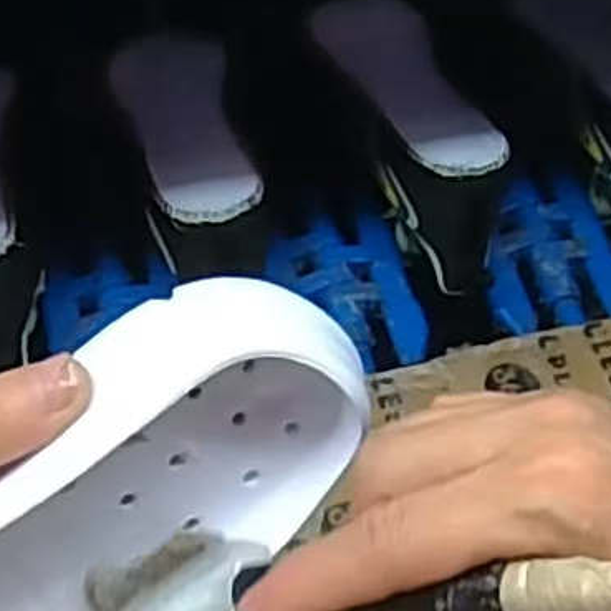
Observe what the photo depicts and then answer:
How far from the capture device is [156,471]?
0.33 metres

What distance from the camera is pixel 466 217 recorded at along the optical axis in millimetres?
629

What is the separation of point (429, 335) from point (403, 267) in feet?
0.18

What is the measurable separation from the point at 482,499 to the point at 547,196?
51.5 cm

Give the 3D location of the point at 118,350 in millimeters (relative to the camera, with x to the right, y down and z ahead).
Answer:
(-56, 13, 320)

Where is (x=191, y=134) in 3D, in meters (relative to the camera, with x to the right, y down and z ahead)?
(-0.069, -0.104, 0.651)

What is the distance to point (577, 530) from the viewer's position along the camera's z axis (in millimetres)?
237

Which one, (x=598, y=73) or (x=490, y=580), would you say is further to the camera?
(x=598, y=73)

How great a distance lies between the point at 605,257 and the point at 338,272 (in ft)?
0.59

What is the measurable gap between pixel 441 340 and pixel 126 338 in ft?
1.22

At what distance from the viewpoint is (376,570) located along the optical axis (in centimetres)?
25.0

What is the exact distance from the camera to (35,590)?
32.6 cm

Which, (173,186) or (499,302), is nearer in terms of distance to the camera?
(173,186)

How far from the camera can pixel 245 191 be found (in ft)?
1.99

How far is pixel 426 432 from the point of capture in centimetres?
27.6

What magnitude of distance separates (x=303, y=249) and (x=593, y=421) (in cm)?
45.3

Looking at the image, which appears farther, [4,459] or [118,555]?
[118,555]

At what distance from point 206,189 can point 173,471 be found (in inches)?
11.65

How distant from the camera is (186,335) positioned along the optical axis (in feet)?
1.06

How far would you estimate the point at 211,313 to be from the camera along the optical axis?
32.8 cm

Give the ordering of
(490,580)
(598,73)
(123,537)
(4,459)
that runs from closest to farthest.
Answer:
(490,580)
(4,459)
(123,537)
(598,73)

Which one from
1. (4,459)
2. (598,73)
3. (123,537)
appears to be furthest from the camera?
(598,73)

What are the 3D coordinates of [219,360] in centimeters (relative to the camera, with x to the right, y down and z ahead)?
(-2.6, 1.6, 31.7)
